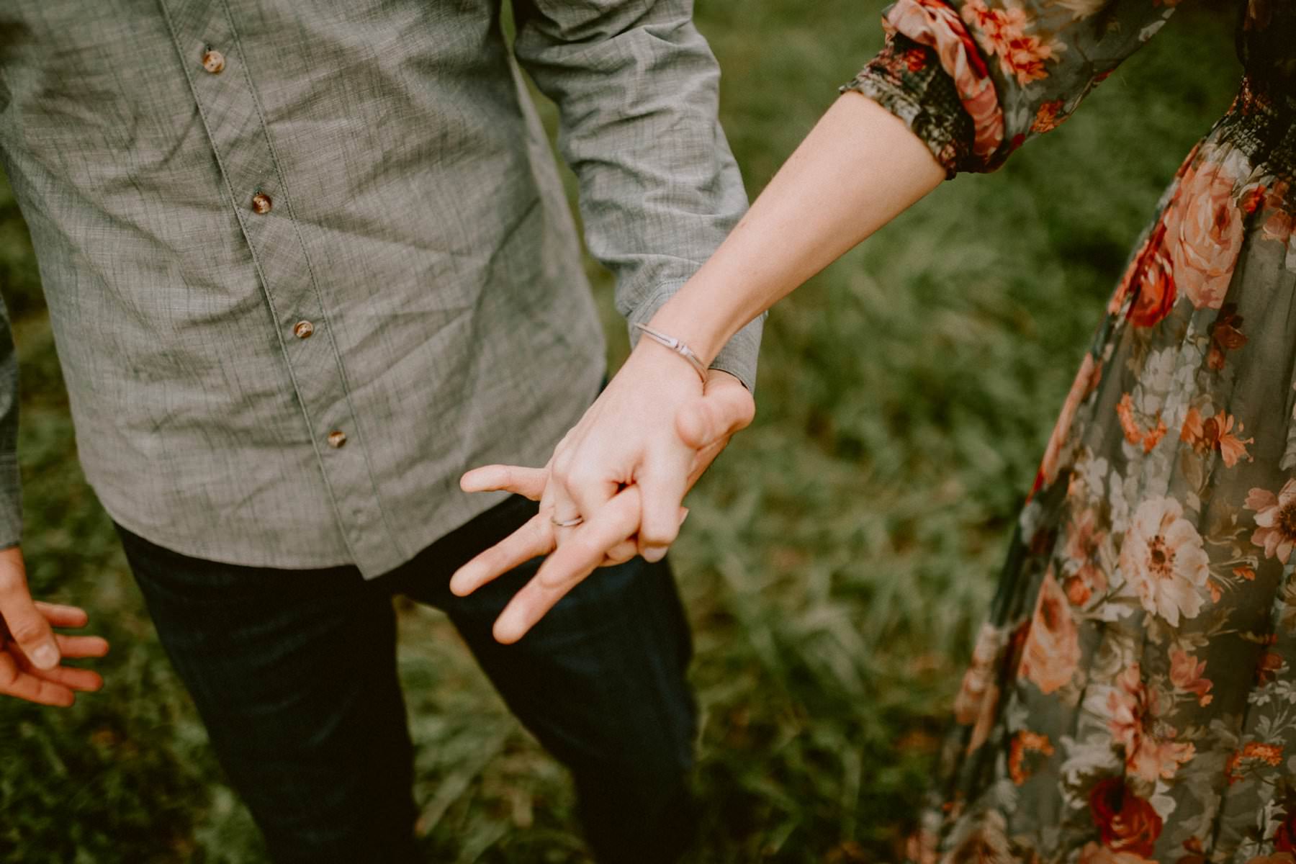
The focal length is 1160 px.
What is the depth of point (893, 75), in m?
0.70
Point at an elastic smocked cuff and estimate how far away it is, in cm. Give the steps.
Position in the image: (920, 100)
Edges: (880, 53), (973, 168)
Size in pixels = sqrt((973 - 880)^2 + (168 - 53)^2) = 148 px
Real size ≈ 8.9 cm
Depth = focal length * real size / size in pixels = 1160 * 8.9 / 148 = 69.8 cm
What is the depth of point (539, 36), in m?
0.81
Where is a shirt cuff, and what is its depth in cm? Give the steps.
Position in the image: (731, 351)
Edges: (641, 304), (756, 361)
Size in pixels = sqrt((756 - 641)^2 + (361 - 304)^2) = 128 px
Real size ≈ 8.4 cm
Depth = focal length * real size / size in pixels = 1160 * 8.4 / 128 = 76.1 cm
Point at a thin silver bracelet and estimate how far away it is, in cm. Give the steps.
Position in the image: (675, 348)
Edges: (635, 324), (705, 371)
Size in pixels = sqrt((705 - 635)^2 + (371 - 324)^2) = 84 px
Real size ≈ 5.2 cm
Depth = focal length * real size / size in pixels = 1160 * 5.2 / 84 = 71.8 cm
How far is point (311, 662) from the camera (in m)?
0.91
